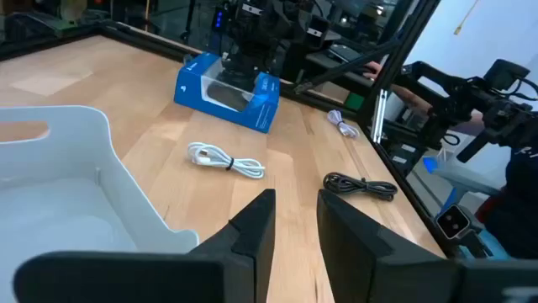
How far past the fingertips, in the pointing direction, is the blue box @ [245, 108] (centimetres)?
Around 42 centimetres forward.
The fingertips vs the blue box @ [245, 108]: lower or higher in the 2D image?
In the 2D image, the fingertips appear lower than the blue box @ [245, 108].
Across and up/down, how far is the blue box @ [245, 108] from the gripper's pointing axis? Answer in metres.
It's 0.06 metres left and 0.04 metres down.
